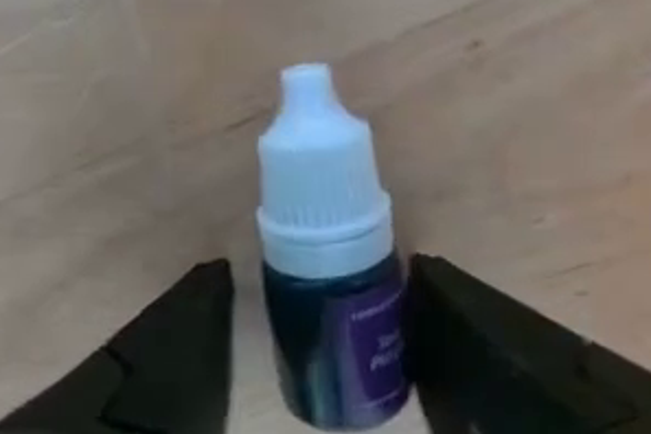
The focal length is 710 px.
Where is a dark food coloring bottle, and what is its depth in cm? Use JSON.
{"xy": [336, 283], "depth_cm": 9.3}
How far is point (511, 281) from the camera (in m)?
0.12
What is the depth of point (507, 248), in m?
0.12
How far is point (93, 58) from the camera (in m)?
0.10
